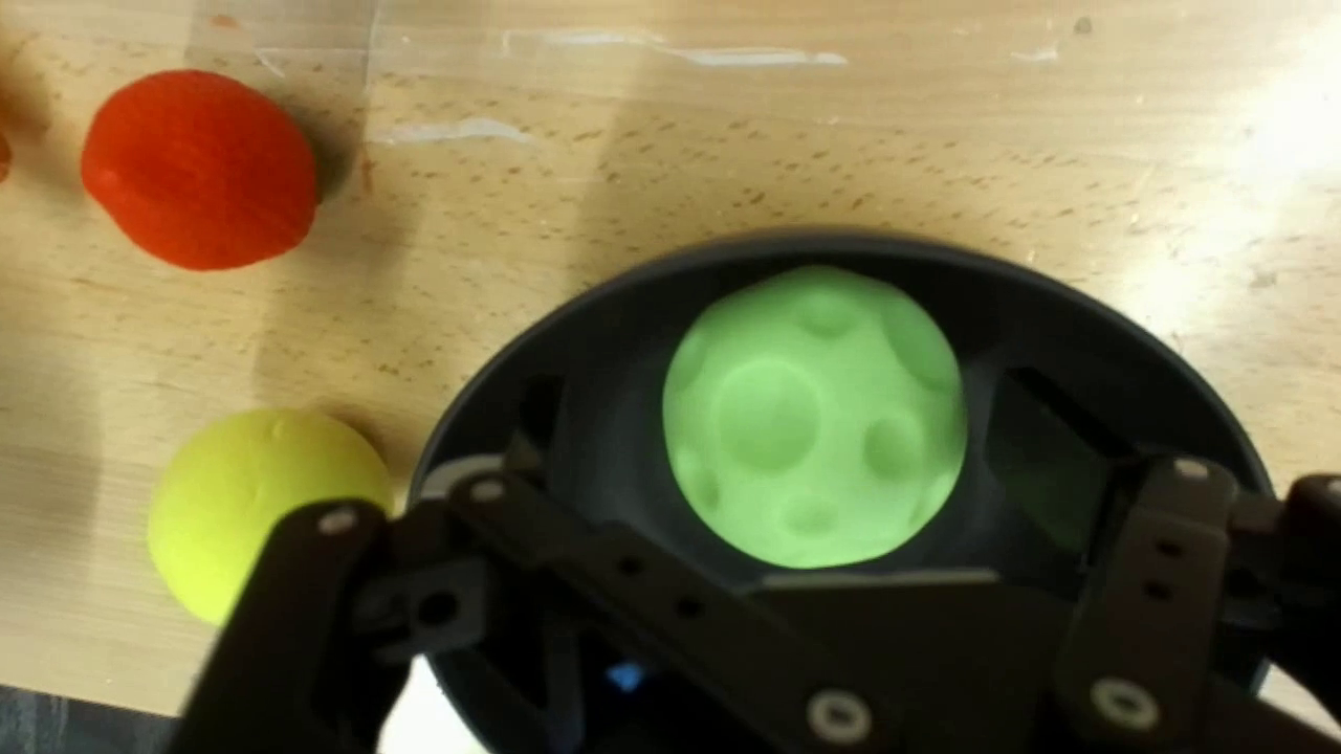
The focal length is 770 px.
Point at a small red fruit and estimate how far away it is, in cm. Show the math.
Position in the image: (198, 172)
Opposite edges: (164, 260), (241, 82)
Apparent size = sqrt((241 - 164)^2 + (260 - 82)^2) = 194 px
True size: about 4.1 cm
Distance from the camera = focal length * true size / apparent size = 770 * 4.1 / 194 = 16.3 cm
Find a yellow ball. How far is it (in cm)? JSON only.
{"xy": [251, 482], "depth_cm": 18.7}
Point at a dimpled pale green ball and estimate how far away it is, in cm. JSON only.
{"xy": [815, 420], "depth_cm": 14.4}
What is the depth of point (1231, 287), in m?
0.18
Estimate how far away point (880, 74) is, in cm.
16.8
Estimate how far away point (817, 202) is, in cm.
18.2
